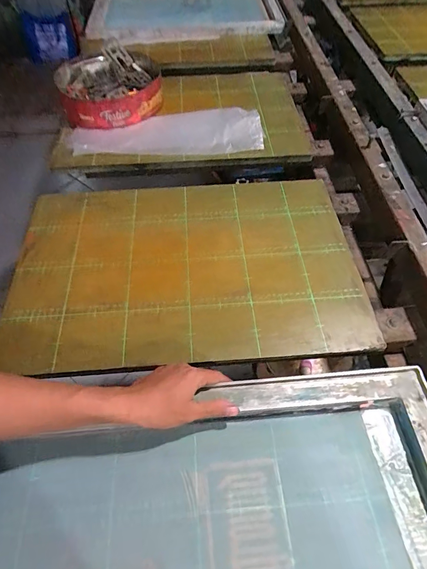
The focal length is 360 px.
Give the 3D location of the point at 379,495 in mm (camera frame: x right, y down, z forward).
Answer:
(198, 252, 436)

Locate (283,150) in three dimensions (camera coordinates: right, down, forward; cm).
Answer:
(16.2, -30.8, 84.0)

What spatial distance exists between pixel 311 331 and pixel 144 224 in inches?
14.96

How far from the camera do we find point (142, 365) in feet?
1.758

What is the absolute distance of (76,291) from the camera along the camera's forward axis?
23.96 inches

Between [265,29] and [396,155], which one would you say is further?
[265,29]

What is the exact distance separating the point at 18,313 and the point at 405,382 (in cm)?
58.4

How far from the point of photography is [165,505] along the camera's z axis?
1.414ft

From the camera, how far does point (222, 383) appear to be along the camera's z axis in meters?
0.494

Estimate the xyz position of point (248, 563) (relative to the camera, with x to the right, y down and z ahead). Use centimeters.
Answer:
(3.8, 30.6, 40.0)

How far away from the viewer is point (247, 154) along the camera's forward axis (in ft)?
2.720

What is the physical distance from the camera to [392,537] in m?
0.412

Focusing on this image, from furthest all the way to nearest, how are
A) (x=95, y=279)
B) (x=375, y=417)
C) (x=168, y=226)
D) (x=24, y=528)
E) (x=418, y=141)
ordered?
1. (x=418, y=141)
2. (x=168, y=226)
3. (x=95, y=279)
4. (x=375, y=417)
5. (x=24, y=528)

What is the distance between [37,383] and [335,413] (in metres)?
0.377

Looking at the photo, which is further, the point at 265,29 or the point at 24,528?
the point at 265,29

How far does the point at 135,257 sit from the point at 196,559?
1.526ft

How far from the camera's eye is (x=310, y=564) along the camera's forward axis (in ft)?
1.310

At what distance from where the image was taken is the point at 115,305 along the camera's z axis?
0.589m

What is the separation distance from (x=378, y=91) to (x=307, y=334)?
82.2 cm

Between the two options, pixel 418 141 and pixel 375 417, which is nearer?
pixel 375 417

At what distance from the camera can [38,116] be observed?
2.477 meters

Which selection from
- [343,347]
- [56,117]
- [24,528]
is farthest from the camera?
[56,117]

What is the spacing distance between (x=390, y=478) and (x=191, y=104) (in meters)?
1.030
